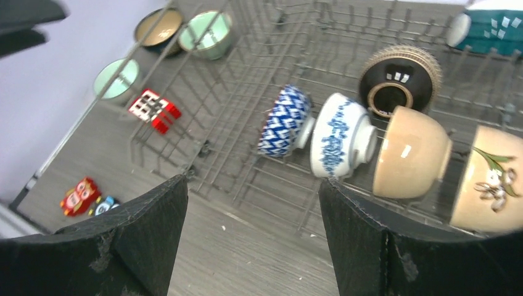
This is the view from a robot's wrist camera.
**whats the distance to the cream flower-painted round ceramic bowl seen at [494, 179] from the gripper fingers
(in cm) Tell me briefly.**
I estimate 24 cm.

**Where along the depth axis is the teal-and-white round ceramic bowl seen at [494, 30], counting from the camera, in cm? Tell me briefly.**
Maybe 33 cm.

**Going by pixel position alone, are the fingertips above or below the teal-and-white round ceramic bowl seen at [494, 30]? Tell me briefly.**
The fingertips appear below the teal-and-white round ceramic bowl seen at [494, 30] in the picture.

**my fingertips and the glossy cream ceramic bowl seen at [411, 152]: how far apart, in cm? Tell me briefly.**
It's 21 cm.

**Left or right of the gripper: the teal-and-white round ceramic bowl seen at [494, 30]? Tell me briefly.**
From what I can see, right.

